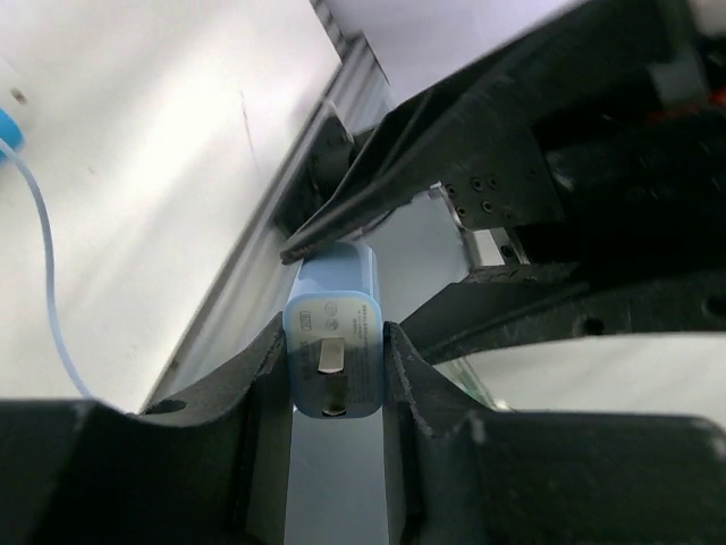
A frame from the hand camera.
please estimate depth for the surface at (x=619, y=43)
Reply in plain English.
I'd estimate 10.0 cm.
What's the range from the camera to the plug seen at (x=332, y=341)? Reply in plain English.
Close to 12.0 cm.
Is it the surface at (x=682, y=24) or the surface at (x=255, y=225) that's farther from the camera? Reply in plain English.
The surface at (x=255, y=225) is further away.
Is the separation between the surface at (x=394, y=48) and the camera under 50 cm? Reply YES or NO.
NO
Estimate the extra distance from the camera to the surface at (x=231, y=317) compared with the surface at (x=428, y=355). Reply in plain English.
Roughly 28.1 cm farther from the camera.
